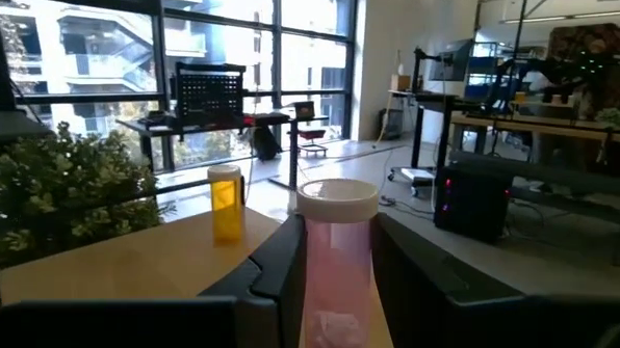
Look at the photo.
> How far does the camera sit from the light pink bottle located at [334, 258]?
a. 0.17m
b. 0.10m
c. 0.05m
b. 0.10m
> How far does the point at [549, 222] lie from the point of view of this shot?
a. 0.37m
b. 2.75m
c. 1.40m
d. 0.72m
b. 2.75m
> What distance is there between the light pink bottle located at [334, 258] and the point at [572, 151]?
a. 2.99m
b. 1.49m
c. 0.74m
a. 2.99m
